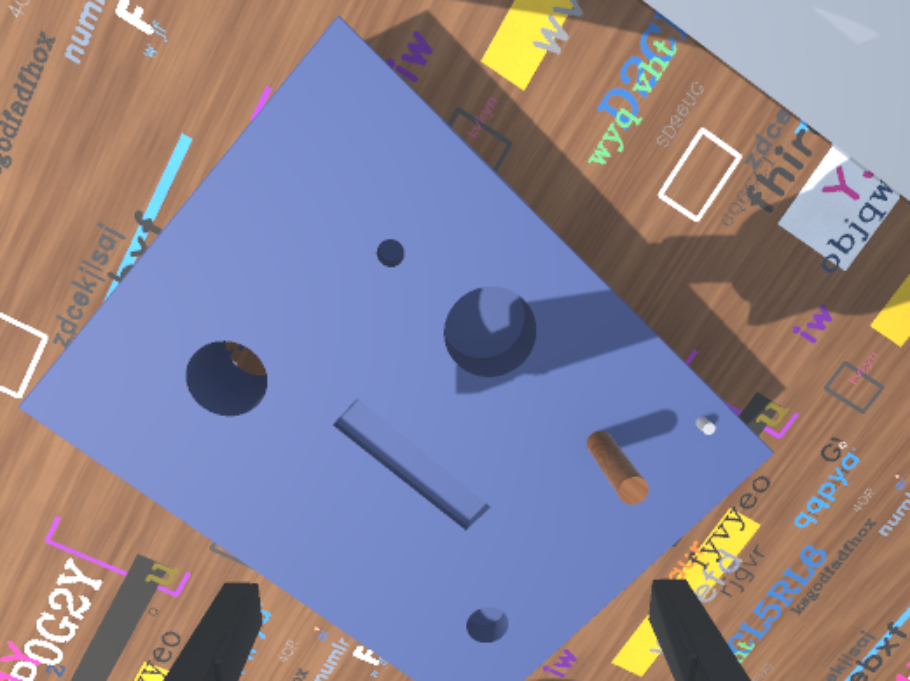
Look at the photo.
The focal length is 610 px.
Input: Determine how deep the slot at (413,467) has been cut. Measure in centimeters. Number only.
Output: 0.5
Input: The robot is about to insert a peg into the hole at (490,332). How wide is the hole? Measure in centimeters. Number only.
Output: 3.2
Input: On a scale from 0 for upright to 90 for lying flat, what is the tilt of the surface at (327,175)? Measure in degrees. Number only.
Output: 90
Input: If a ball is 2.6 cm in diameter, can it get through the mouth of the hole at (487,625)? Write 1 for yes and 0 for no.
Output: 0
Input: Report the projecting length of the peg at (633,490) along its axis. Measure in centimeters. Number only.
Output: 3.6
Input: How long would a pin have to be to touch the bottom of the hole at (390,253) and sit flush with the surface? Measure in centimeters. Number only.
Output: 1.4
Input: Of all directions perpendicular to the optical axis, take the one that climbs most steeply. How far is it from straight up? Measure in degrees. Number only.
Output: 75
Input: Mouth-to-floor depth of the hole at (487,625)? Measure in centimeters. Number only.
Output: 1.0
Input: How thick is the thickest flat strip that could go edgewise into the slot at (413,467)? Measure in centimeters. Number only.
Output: 1.3
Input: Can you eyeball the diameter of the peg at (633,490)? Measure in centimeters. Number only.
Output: 1.0
